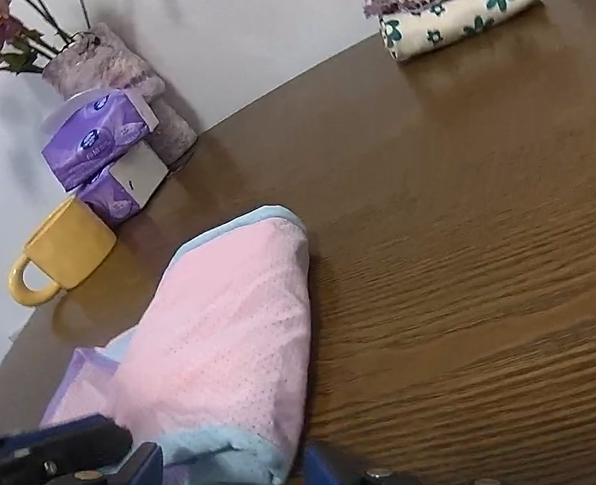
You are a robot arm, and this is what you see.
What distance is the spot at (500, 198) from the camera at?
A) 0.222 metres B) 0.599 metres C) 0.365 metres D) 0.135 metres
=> A
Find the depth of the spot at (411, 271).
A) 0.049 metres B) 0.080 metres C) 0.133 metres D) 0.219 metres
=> D
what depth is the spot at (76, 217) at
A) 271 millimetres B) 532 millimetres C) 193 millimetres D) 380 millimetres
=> B
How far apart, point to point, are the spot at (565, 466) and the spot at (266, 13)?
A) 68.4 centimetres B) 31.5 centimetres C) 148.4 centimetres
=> A
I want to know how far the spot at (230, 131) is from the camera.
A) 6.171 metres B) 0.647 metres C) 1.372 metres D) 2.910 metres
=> B
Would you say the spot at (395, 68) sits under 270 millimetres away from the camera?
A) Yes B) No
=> B
